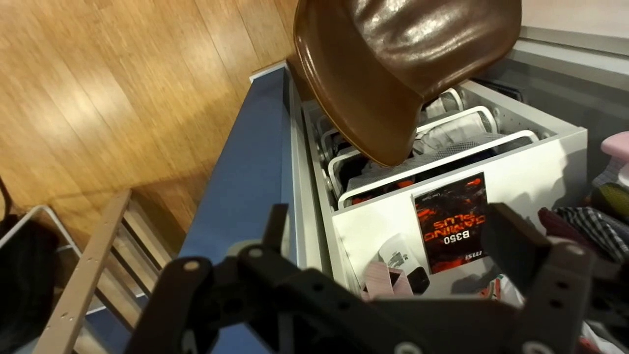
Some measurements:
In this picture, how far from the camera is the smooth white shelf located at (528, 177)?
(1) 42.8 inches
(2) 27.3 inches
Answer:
(2) 27.3 inches
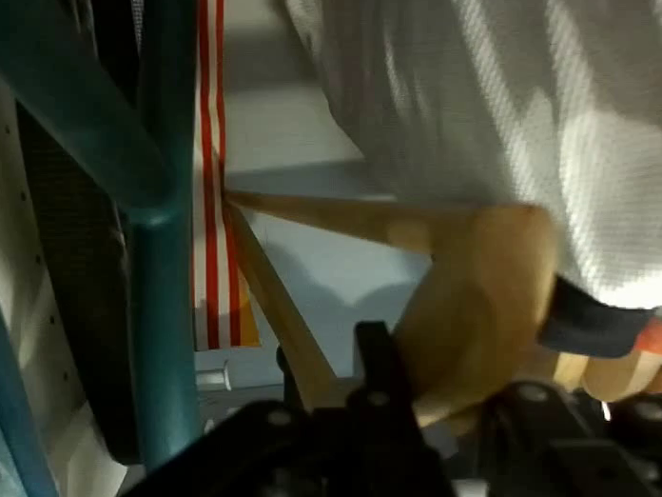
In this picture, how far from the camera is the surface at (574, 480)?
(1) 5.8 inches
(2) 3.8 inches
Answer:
(2) 3.8 inches
